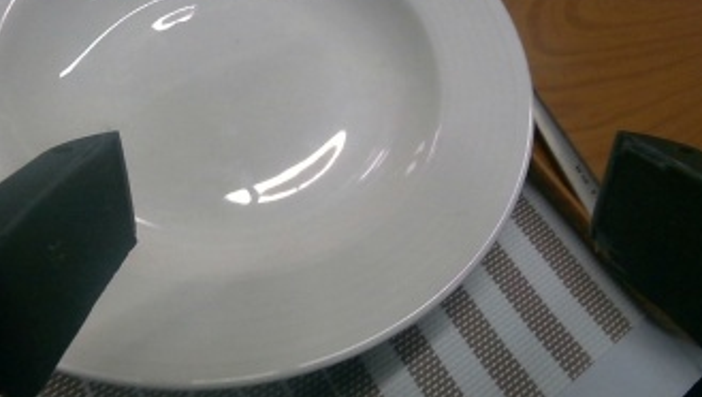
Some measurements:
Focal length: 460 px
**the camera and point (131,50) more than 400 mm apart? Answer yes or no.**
no

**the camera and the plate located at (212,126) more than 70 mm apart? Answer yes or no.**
yes

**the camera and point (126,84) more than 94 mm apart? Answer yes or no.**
yes

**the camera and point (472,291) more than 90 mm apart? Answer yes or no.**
yes

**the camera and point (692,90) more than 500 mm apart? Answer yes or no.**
no

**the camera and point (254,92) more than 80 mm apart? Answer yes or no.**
yes

